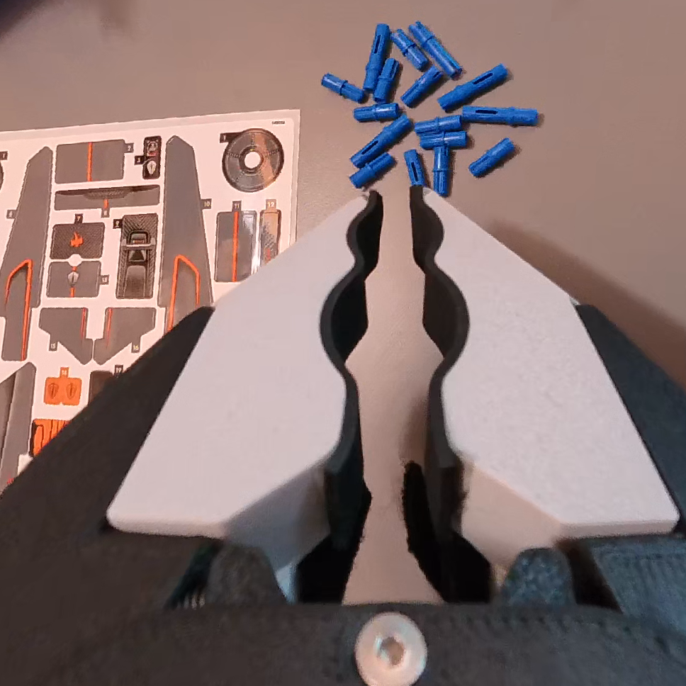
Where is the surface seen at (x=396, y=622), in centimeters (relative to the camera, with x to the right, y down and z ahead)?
(0.5, 2.4, 5.6)

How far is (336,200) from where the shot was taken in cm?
19.3

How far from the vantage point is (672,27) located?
0.15 metres

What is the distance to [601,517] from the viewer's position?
0.213ft

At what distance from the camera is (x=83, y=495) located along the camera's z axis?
73 millimetres

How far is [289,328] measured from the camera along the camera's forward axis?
92 millimetres

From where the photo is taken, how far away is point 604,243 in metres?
0.17

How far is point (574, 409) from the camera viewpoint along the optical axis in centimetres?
7.6

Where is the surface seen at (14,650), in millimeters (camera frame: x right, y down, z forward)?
(-30, 27, 61)

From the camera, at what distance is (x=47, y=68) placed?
23.5 centimetres

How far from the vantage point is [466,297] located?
9.5 cm

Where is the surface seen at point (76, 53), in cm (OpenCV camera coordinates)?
(-10.8, -12.1, 23.0)
